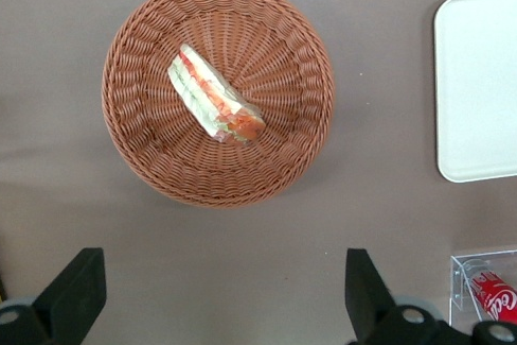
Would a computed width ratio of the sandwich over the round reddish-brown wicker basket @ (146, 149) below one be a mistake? no
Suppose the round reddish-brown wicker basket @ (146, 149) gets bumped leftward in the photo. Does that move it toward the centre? no
